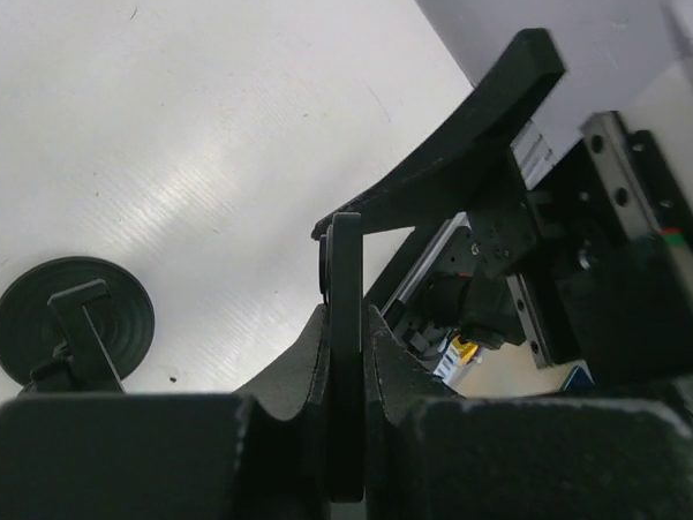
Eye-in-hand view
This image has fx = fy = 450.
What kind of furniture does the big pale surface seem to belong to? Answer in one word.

Table

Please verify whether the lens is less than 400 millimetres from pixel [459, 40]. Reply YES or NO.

NO.

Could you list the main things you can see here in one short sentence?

I can see a black stand with a round base, a pale tabletop, dark gripper parts, and some black mechanical equipment with metal brackets.

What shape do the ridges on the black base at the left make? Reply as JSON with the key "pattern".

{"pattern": "concentric circles"}

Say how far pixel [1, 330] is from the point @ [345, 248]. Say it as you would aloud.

Three hundred forty-two millimetres.

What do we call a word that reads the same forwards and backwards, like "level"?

A word that reads the same in both directions is called a palindrome.

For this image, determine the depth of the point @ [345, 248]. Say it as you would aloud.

One hundred seventeen millimetres.

